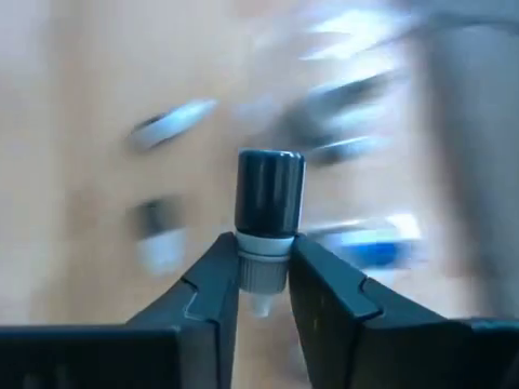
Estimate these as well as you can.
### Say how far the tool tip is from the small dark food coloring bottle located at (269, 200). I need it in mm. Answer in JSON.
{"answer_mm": 24}

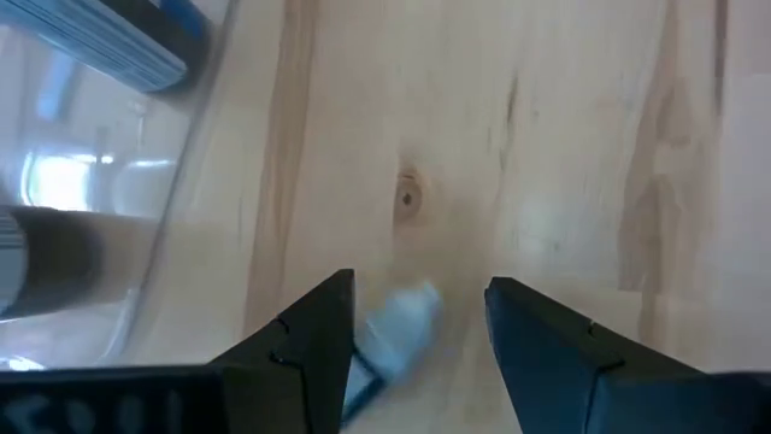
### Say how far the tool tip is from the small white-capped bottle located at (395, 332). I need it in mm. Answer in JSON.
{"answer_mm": 18}

